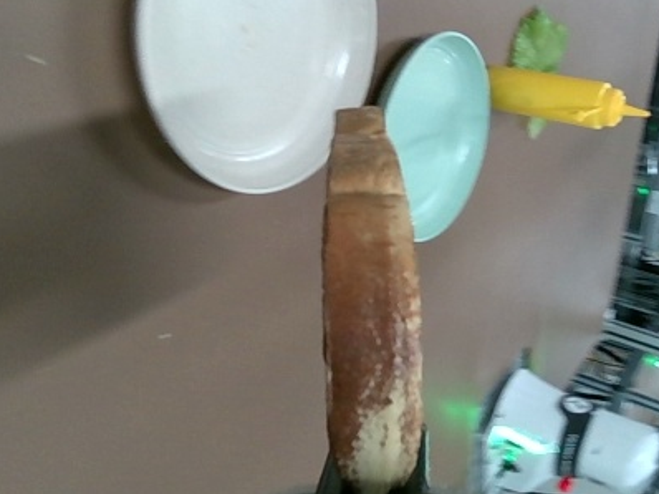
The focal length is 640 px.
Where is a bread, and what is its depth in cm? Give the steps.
Position in the image: (371, 292)
Edge pixels: (324, 354), (419, 352)
Span in the image = sqrt((419 - 324)^2 + (354 - 352)^2) = 95 px
Actual span ≈ 1.8 cm
Distance from the camera = focal length * actual span / span in the image = 640 * 1.8 / 95 = 12.1 cm
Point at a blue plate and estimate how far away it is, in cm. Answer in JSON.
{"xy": [437, 93], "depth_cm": 64.2}
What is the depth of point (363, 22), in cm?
49.3
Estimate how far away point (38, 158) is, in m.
0.32
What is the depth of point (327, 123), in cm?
49.3
